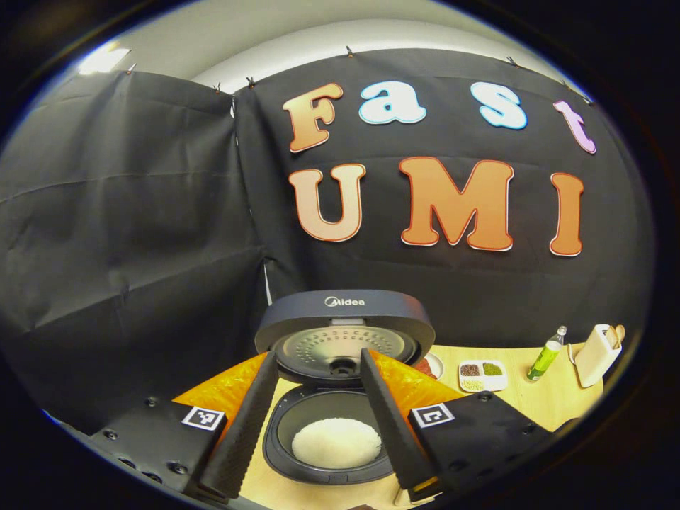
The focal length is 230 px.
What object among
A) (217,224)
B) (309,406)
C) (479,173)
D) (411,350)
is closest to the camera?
(411,350)

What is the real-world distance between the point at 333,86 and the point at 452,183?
648 mm

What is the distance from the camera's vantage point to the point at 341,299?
0.202 m

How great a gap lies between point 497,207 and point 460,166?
6.81 inches

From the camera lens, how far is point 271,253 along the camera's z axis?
1029 millimetres

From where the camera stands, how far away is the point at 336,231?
2.669 feet

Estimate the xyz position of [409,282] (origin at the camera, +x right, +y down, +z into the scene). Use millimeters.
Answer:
(231, 101, 724)

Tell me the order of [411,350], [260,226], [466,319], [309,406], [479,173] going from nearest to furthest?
[411,350]
[309,406]
[479,173]
[466,319]
[260,226]

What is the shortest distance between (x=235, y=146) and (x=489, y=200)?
1.096 m

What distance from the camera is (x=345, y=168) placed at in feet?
2.390

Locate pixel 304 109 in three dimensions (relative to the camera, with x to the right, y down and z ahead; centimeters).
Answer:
(-12.5, -69.6, 76.1)

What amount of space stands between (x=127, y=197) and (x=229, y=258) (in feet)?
1.599

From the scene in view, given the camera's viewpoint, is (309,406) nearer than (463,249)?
Yes

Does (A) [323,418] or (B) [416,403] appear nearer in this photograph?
(B) [416,403]

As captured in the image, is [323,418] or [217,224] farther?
[217,224]

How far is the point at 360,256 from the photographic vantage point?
790 millimetres

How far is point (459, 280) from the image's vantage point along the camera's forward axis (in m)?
0.649

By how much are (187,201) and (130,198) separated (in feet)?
0.759

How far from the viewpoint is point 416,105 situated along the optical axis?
564mm

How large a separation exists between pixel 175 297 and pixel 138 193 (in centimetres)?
41.0

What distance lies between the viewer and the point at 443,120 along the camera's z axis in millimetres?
537

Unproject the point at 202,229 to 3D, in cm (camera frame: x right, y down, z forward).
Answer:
(-50.4, -10.8, 71.9)

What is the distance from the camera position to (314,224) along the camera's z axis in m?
0.857
